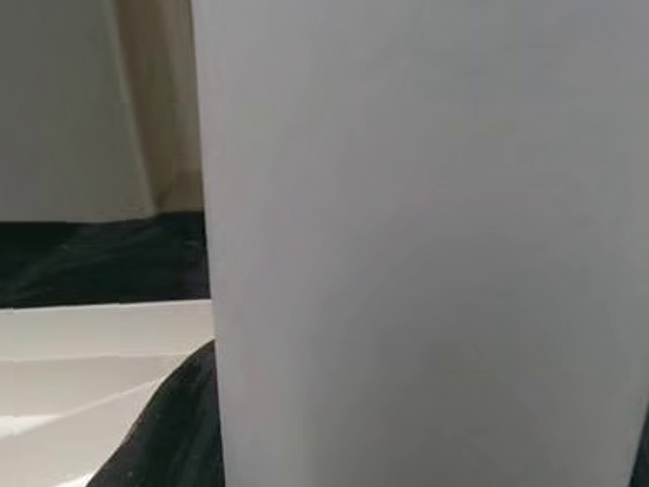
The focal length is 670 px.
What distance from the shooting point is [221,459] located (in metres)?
0.065

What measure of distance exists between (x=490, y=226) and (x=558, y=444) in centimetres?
1.9

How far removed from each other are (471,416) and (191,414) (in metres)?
0.031

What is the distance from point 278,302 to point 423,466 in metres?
0.018

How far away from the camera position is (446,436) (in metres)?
0.052

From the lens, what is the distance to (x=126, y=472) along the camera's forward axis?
0.206 ft

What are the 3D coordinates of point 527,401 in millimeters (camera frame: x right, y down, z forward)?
(16, 13, 53)

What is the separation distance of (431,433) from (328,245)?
0.017 meters

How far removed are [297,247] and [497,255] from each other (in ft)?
0.052

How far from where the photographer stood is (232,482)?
0.061 m

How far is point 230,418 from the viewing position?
60 mm

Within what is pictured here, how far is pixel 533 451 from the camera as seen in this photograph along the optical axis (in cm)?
5.3

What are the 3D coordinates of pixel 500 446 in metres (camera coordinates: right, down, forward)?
(0.014, 0.016, 0.053)

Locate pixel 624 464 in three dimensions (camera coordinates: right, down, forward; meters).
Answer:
(0.026, 0.019, 0.056)

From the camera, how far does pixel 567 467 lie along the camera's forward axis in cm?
5.4

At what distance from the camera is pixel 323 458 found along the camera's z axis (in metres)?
0.054

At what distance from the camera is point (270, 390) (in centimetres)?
5.5
